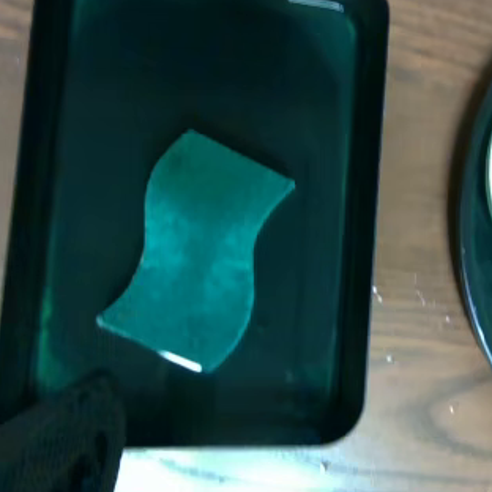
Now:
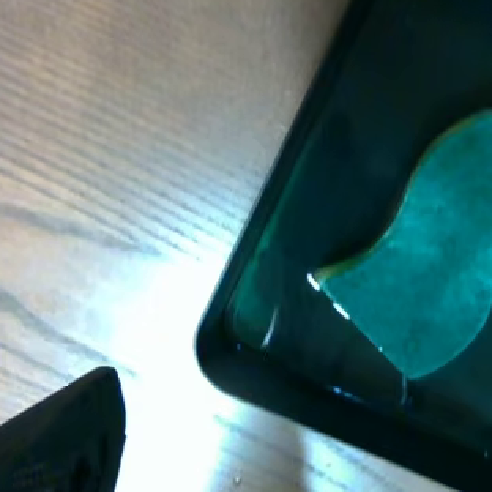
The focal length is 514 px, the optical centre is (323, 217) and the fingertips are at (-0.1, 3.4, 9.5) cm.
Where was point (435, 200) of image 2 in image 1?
[167, 216]
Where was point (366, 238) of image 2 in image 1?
[133, 272]
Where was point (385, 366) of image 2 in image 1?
[184, 370]
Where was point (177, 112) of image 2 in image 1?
out of view
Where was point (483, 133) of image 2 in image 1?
[183, 151]
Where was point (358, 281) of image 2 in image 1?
[129, 306]
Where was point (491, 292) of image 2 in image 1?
[247, 272]
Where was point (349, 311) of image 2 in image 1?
[132, 333]
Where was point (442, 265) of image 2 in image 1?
[193, 266]
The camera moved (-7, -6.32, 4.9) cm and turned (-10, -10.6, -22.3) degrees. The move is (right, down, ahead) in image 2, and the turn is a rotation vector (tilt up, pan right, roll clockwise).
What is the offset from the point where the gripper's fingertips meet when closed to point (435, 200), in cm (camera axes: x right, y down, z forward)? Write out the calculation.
Same point in image 1: (167, 216)
Lens distortion: small
With the camera's turn undone = (167, 216) rotated by (10, 10.6, 22.3) degrees = (291, 88)
Parallax in x = 291 − 435 = -144 px
Pixels from centre = 291 − 323 = -32 px
Depth = (focal length × move right − pixels from centre × move ahead) / parallax = (514 × (-7) − (-32) × 4.9) / (-144) = (-3598 − (-156.8)) / (-144) = -3441.2 / (-144) = 23.9 cm
Right of the camera = (x − centre x) × depth / focal length = (435 − 323) × 23.9 / 514 = 5.2 cm
Down from the camera = (y − centre y) × depth / focal length = (200 − 217) × 23.9 / 514 = -0.8 cm
Offset = (right, down, depth) − fingertips = (5.2, -0.8, 23.9) − (-0.1, 3.4, 9.5) = (5.3, -4.2, 14.4) cm
Between the fingers? no
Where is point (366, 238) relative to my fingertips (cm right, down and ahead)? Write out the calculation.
Same point in image 1: (133, 272)
Lens distortion: small
With the camera's turn undone = (133, 272) rotated by (10, 10.6, 22.3) degrees = (243, 128)
Parallax in x = 243 − 366 = -123 px
Pixels from centre = 243 − 323 = -80 px
Depth = (focal length × move right − pixels from centre × move ahead) / parallax = (514 × (-7) − (-80) × 4.9) / (-123) = (-3598 − (-392)) / (-123) = -3206 / (-123) = 26.1 cm
Right of the camera = (x − centre x) × depth / focal length = (366 − 323) × 26.1 / 514 = 2.2 cm
Down from the camera = (y − centre y) × depth / focal length = (238 − 217) × 26.1 / 514 = 1.1 cm
Offset = (right, down, depth) − fingertips = (2.2, 1.1, 26.1) − (-0.1, 3.4, 9.5) = (2.3, -2.3, 16.6) cm
Between the fingers? no
